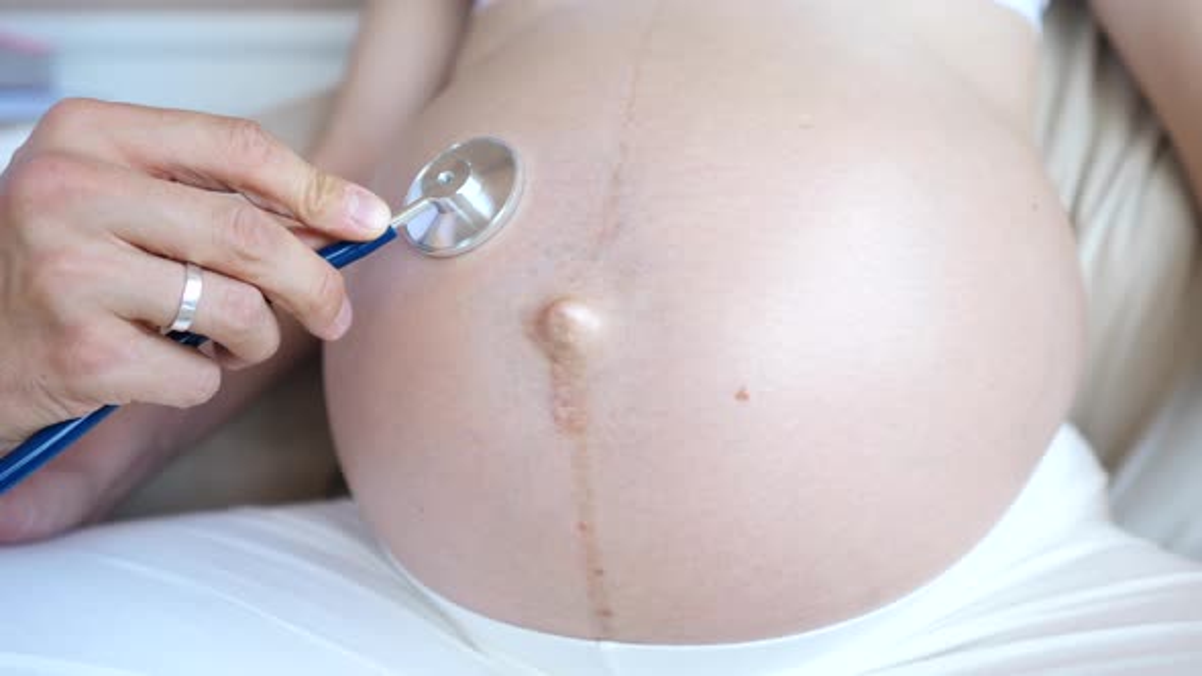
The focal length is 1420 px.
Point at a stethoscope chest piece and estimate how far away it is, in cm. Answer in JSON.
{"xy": [463, 196], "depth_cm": 44.5}
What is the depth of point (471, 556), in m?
0.45
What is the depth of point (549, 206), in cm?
44.4
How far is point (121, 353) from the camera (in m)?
0.40
